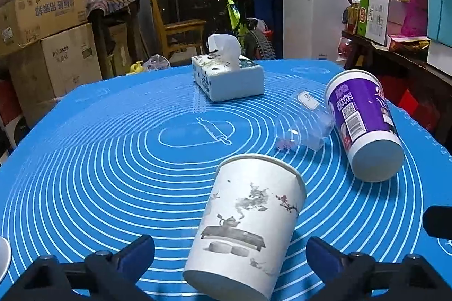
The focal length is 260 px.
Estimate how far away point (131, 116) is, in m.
0.364
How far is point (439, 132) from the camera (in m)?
0.547
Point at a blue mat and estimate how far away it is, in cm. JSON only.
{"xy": [93, 166], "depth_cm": 26.6}
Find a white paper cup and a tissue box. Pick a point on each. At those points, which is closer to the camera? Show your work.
White paper cup: at (247, 228), depth ≈ 12.4 cm
Tissue box: at (228, 78), depth ≈ 35.2 cm
Comparison: 12.4 < 35.2
Answer: white paper cup
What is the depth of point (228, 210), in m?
0.131
